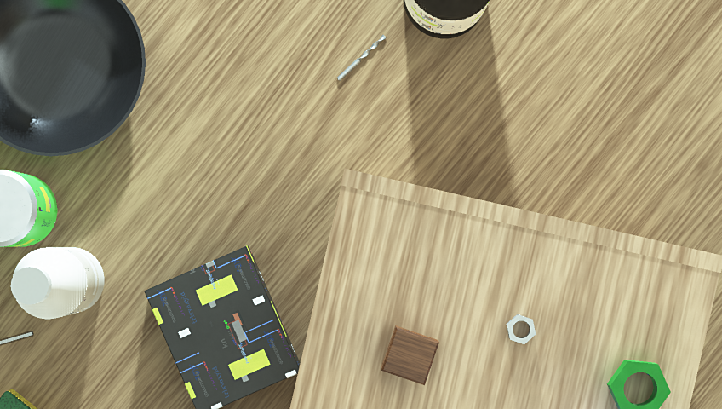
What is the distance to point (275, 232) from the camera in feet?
6.02

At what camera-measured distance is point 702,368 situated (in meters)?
1.83

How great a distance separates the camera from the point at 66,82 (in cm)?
183.4

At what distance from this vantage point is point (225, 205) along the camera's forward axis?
1.84 meters

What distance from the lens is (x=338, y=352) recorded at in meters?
1.49

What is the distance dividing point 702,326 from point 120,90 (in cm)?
60.8

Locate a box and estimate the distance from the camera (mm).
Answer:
(223, 330), 1786 mm

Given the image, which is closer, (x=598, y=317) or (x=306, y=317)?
(x=598, y=317)

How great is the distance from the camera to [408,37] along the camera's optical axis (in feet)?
6.03

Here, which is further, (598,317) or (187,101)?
(187,101)

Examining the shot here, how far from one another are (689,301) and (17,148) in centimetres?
64.1

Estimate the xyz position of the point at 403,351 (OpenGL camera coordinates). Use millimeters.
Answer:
(30, -106, -1453)

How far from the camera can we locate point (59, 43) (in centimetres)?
183.4

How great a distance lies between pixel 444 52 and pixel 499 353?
16.97 inches

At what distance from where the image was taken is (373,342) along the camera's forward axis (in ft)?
4.88

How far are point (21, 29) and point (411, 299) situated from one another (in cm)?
54.0

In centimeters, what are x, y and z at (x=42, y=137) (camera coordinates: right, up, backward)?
(-28.7, 6.0, -181.7)

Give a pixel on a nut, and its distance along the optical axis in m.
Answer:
[631,369], 1.466 m

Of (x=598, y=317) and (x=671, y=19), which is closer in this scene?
(x=598, y=317)
